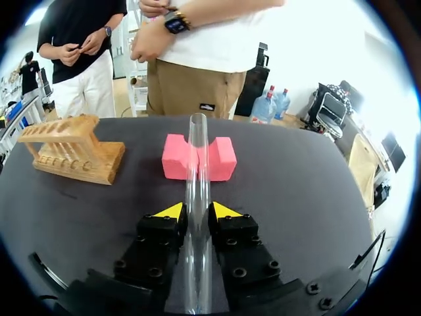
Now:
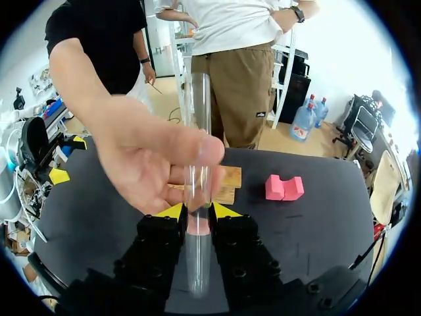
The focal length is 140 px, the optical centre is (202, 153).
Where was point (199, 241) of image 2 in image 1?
moved
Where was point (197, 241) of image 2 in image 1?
moved
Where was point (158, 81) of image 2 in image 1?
[116, 83]
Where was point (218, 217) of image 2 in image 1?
on the gripper
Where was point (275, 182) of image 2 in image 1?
[173, 145]
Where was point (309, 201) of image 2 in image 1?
[256, 182]
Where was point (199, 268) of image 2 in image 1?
moved
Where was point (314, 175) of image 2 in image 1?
[264, 145]
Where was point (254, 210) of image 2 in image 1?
[142, 195]
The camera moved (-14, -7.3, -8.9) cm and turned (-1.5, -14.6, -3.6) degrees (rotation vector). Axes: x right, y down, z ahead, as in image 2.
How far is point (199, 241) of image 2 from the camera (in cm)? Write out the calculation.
Match in image 1: it moved, so can't triangulate
Depth ≈ 9.2 cm
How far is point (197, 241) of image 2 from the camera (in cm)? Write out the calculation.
Match in image 1: it moved, so can't triangulate
Depth ≈ 9.2 cm
